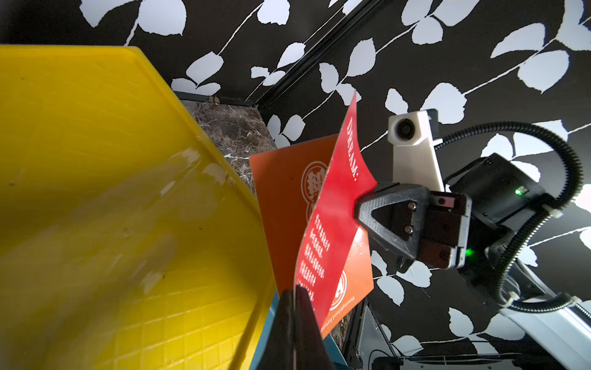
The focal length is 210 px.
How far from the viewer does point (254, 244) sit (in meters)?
0.169

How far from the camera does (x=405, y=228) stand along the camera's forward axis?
0.184 metres

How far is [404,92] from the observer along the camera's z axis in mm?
585

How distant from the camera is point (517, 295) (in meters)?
0.222

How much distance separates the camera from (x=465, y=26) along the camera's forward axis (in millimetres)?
500

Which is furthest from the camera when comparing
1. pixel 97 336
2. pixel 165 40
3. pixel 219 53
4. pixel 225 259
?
pixel 219 53

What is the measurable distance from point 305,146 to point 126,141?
0.377 ft

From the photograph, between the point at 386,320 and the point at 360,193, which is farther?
the point at 386,320

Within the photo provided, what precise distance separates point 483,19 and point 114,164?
0.749m

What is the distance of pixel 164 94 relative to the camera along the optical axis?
15.9 cm

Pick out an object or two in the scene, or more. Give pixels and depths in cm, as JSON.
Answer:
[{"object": "yellow cabinet", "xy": [111, 192], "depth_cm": 11.0}]

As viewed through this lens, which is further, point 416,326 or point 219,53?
point 416,326

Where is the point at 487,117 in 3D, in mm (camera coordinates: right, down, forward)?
(496, -147, 519)

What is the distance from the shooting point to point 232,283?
14.2 cm

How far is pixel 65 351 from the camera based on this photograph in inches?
3.08

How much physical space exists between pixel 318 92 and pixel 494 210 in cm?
57.5

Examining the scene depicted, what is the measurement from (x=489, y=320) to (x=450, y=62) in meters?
0.756

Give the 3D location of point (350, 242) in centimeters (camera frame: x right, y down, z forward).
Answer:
(4.7, 4.6, 16.2)
